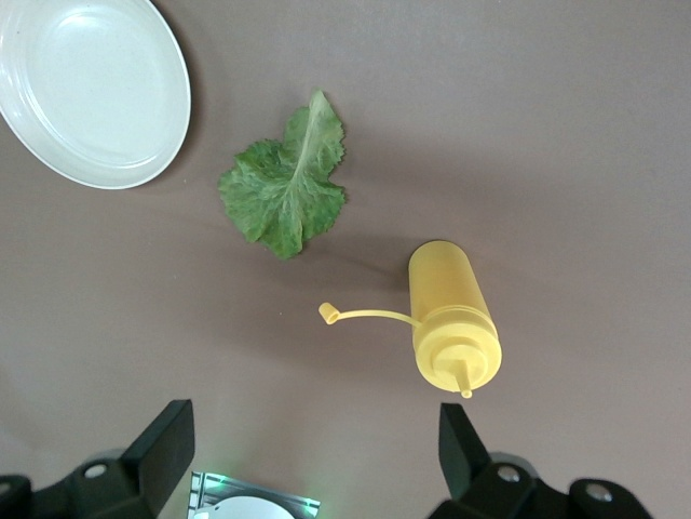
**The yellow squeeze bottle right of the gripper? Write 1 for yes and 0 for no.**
1

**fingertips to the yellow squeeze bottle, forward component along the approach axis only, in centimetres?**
About 9.5 cm

